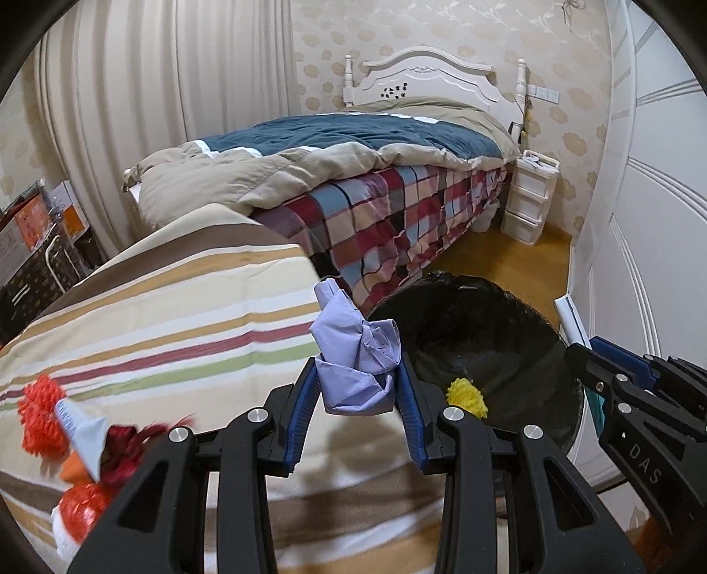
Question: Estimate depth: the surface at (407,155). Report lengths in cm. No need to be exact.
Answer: 57 centimetres.

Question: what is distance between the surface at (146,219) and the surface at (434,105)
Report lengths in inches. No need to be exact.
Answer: 71 inches.

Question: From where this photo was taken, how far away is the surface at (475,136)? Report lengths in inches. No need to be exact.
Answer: 39 inches.

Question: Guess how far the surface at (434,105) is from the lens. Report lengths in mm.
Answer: 1436 millimetres.

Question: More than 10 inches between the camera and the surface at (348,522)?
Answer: Nope.

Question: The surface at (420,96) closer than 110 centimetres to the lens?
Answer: Nope.

